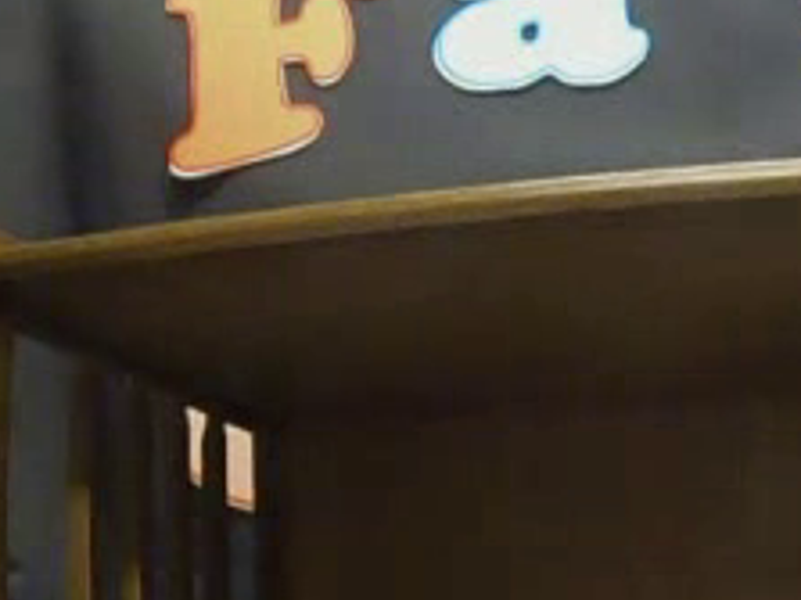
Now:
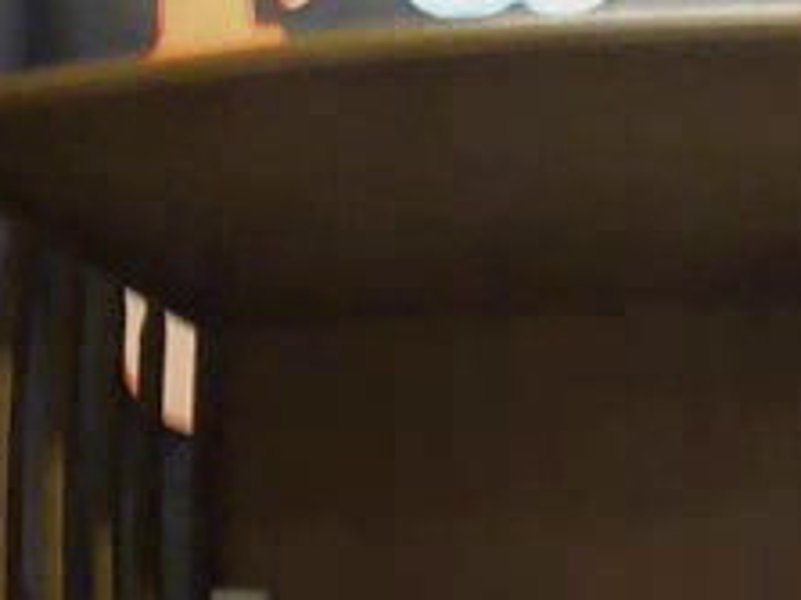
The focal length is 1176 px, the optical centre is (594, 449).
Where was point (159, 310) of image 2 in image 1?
[218, 419]
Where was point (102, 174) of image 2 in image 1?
[157, 308]
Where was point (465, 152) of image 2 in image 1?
[511, 285]
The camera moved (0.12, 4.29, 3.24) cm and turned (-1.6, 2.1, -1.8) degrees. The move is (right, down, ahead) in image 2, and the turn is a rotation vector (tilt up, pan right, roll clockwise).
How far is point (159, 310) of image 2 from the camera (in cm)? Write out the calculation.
Same point in image 1: (218, 419)
Lens distortion: too large to triangulate
Depth ≈ 64.5 cm
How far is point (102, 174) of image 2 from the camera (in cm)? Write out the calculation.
Same point in image 1: (157, 308)
Lens distortion: too large to triangulate
Depth ≈ 45.9 cm
